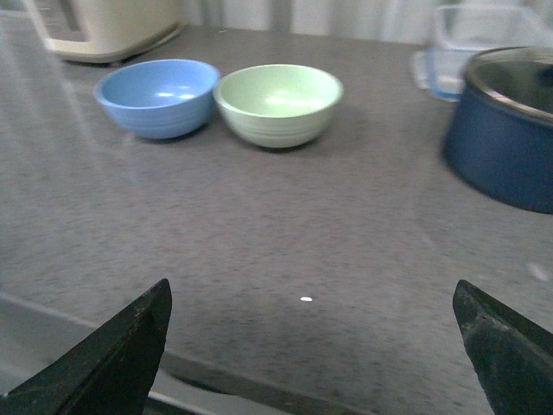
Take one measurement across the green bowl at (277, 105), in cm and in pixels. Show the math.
Real size ≈ 11.8 cm
Opposite edges: (218, 106), (334, 106)
Size in the image = 334 − 218 = 116 px
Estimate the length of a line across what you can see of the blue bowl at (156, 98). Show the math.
Real size ≈ 11.4 cm
Opposite edges: (100, 103), (212, 96)
Size in the image = √((212 − 100)² + (103 − 96)²) = 112 px
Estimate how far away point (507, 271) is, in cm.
25.6
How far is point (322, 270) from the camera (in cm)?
25.8
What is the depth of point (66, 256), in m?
0.270
